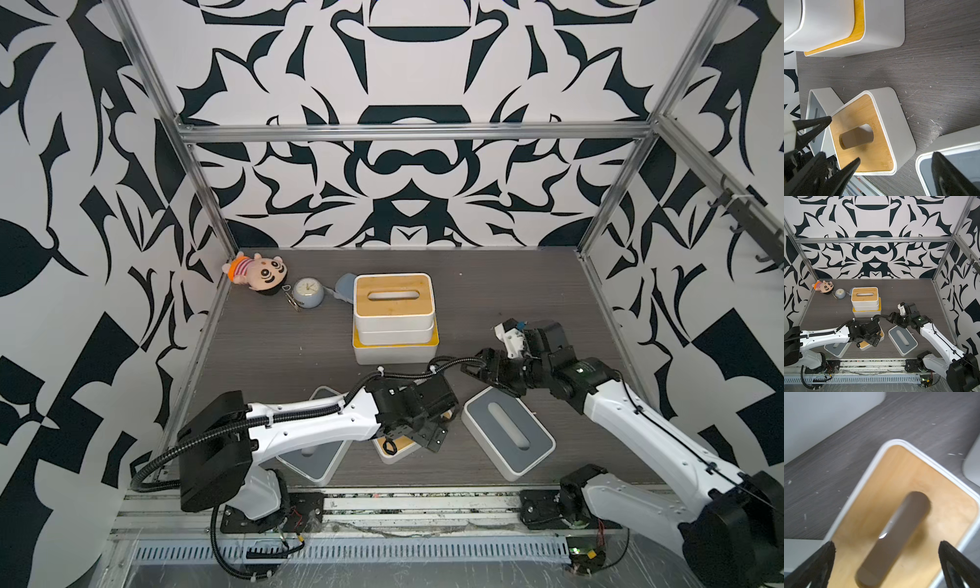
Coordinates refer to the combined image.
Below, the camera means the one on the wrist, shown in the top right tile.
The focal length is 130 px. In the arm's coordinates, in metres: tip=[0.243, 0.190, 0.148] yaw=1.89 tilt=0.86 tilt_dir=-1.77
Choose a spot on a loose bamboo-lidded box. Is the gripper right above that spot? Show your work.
Loose bamboo-lidded box: pixel (861, 147)
Spot straight below the gripper: (949, 114)
Error right in the picture ≈ -0.118 m
Error up in the picture ≈ -0.068 m
Picture right, in the arm's axes = (cos(yaw), sin(yaw)) = (cos(1.89), sin(1.89)) = (-0.314, 0.949)
Picture up, in the arm's axes = (-sin(yaw), cos(yaw)) = (-0.949, -0.314)
Move = error right · picture right + error up · picture up = -0.118 · (-0.314, 0.949) + (-0.068) · (-0.949, -0.314) = (0.102, -0.091) m
Goal = tip + move = (0.243, 0.190) + (0.102, -0.091) = (0.345, 0.099) m
Distance to move = √(0.102² + (-0.091)²) = 0.137 m
Lined up (within 0.02 m)? 0.137 ≥ 0.02, so no
